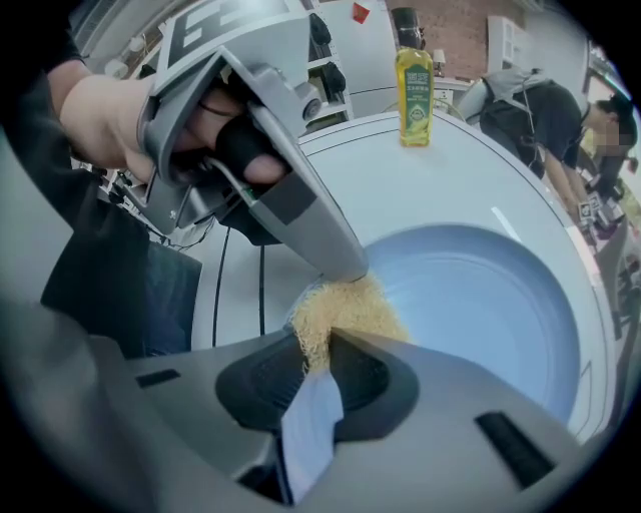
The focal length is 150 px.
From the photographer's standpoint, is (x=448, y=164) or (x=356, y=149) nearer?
(x=448, y=164)

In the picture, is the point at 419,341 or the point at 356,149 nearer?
the point at 419,341

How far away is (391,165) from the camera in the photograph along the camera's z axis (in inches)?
7.51

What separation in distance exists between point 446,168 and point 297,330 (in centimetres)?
26.8

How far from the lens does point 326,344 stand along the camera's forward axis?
0.312 ft

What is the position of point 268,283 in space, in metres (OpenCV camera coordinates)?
(-0.055, 0.032, 0.160)

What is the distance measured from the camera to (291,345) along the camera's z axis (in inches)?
3.31

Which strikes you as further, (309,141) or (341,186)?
(309,141)

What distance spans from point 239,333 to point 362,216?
0.617 feet

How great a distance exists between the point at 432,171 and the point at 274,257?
0.786ft

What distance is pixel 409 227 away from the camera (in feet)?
0.463

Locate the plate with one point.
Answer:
(481, 302)

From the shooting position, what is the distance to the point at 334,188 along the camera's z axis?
0.657 ft

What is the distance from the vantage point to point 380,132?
244mm

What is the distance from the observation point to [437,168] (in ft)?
0.539

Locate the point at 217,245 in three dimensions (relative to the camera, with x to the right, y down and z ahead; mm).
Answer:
(-169, -13, 224)

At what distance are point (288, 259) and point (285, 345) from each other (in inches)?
3.94

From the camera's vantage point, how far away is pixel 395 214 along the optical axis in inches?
6.07
